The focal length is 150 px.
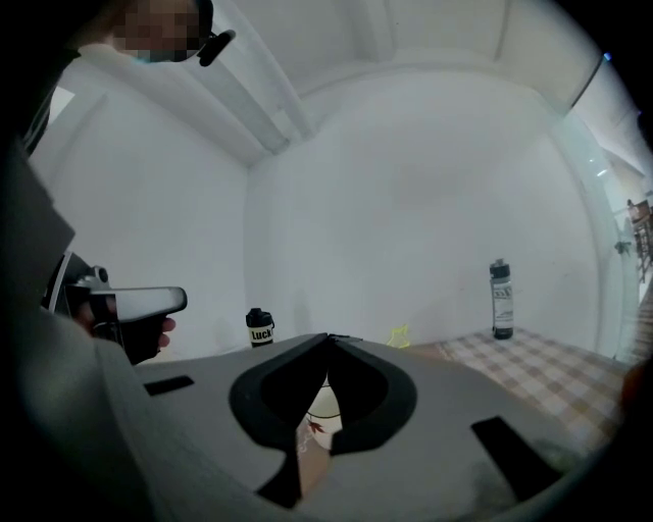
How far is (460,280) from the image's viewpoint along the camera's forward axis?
1.508 ft

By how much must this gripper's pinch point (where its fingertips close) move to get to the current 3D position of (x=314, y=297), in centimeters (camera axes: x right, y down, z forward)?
(-4.8, 11.0, 54.2)

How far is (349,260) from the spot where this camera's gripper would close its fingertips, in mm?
519

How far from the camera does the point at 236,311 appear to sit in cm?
73.2

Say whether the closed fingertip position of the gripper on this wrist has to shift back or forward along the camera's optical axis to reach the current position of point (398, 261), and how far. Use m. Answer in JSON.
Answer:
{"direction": "forward", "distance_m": 0.442}

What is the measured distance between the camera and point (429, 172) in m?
0.535

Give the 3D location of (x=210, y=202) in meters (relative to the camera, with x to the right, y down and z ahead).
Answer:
(-0.616, -0.300, 0.672)

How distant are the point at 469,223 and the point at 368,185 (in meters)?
0.443

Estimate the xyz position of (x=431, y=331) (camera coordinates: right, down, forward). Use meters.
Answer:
(0.380, 0.267, 0.476)

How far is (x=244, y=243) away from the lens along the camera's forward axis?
837 millimetres

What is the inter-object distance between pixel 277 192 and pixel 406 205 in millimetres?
660

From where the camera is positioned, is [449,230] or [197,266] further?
[197,266]

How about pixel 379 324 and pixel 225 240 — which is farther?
pixel 225 240

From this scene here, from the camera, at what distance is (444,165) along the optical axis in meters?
0.513

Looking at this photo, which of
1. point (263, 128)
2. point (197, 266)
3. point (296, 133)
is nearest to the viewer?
point (197, 266)

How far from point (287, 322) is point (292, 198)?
61.5cm

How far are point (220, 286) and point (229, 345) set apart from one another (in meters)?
0.299

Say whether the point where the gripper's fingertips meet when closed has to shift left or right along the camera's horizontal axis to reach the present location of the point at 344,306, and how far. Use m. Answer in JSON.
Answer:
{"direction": "right", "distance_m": 0.073}

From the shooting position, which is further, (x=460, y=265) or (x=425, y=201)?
(x=425, y=201)

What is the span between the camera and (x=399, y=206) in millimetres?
568

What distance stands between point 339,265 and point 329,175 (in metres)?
0.437

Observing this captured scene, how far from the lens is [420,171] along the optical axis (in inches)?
21.55

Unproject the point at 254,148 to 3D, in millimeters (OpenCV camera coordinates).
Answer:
(-473, -720, 818)

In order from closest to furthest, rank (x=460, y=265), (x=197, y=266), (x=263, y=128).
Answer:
1. (x=460, y=265)
2. (x=197, y=266)
3. (x=263, y=128)

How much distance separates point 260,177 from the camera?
2.832 ft

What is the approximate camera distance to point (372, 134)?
2.103 feet

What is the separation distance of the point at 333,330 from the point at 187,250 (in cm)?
72.9
